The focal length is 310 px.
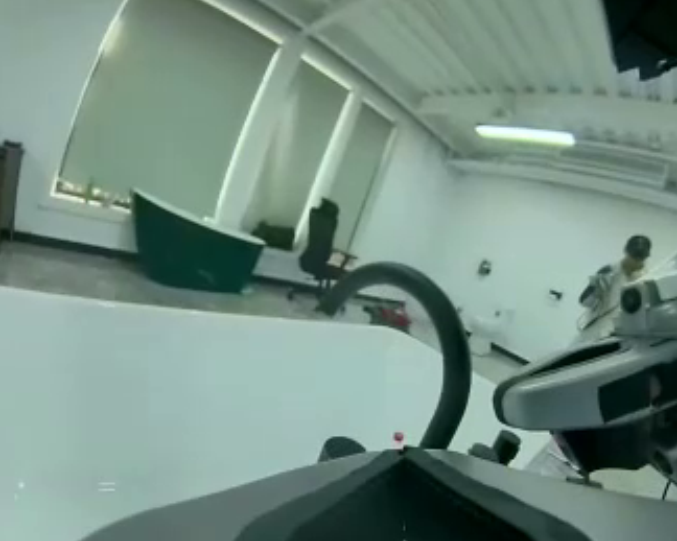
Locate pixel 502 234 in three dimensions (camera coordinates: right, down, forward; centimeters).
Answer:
(245.3, -56.4, 434.1)

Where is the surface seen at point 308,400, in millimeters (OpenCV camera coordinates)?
(-103, 409, 959)

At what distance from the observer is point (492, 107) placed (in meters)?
3.058

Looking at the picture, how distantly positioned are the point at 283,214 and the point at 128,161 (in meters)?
1.784

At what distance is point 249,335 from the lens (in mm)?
861

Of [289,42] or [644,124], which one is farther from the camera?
[289,42]

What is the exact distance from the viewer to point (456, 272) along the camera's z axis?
4.916m

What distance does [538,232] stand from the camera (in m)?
3.893

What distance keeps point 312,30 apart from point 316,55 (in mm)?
397

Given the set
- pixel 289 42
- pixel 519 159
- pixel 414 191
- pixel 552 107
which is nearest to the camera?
pixel 552 107

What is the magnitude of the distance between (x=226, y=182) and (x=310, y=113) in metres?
1.285

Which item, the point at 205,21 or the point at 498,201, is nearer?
the point at 205,21

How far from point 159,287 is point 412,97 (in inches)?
146.44

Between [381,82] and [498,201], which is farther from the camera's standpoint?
[498,201]

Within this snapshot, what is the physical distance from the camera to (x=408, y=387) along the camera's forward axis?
45.11 inches

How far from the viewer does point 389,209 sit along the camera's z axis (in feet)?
15.239

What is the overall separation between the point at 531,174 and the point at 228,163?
3.882m

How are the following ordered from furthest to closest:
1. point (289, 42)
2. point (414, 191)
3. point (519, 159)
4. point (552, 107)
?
point (414, 191) → point (519, 159) → point (289, 42) → point (552, 107)

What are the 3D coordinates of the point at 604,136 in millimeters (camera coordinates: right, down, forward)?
(2921, -1577, 2658)

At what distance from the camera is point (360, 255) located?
15.159ft

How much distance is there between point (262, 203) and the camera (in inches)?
145.16

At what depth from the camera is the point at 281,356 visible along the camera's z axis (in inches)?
35.97

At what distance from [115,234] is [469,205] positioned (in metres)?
4.771
